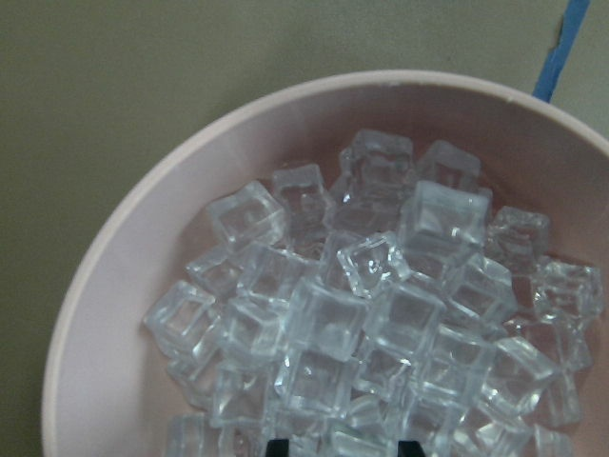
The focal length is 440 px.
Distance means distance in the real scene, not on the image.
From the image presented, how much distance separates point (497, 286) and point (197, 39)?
174mm

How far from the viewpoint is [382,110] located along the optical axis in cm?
13.9

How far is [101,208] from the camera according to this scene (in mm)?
215

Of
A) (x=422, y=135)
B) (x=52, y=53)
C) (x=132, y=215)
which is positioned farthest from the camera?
(x=52, y=53)

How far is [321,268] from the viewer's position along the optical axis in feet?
0.557

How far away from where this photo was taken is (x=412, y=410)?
0.539 feet

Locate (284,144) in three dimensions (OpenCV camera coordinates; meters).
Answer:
(-0.007, -0.029, 0.152)

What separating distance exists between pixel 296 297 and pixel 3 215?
15.5cm

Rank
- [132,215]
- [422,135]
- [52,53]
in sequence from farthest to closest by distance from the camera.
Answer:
[52,53], [422,135], [132,215]

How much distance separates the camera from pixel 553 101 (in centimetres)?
22.1

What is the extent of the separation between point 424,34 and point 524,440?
185 mm

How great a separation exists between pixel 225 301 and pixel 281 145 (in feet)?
0.217

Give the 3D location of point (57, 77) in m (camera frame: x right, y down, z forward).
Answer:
(-0.119, -0.071, 0.210)

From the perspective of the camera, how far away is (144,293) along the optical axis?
162 millimetres

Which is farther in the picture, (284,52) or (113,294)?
(284,52)

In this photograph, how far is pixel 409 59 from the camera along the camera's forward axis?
0.710ft

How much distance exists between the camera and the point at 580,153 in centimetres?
12.8

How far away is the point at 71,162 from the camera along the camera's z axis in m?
0.213

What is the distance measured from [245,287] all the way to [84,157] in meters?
0.110

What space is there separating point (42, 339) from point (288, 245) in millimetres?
141

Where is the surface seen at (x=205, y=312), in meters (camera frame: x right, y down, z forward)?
(-0.040, 0.034, 0.173)

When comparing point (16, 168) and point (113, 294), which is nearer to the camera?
point (113, 294)

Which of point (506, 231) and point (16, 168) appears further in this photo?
point (16, 168)
